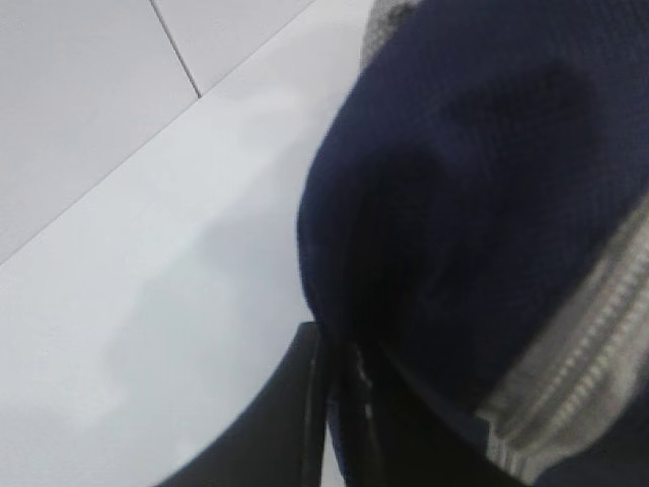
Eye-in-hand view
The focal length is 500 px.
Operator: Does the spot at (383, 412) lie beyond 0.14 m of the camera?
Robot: No.
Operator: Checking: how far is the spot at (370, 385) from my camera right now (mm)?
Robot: 94 mm.
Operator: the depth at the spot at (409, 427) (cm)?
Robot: 8.0 cm.
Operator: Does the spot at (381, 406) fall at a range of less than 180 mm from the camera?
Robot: Yes.
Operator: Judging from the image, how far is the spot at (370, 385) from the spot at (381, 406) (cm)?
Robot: 0.8 cm.
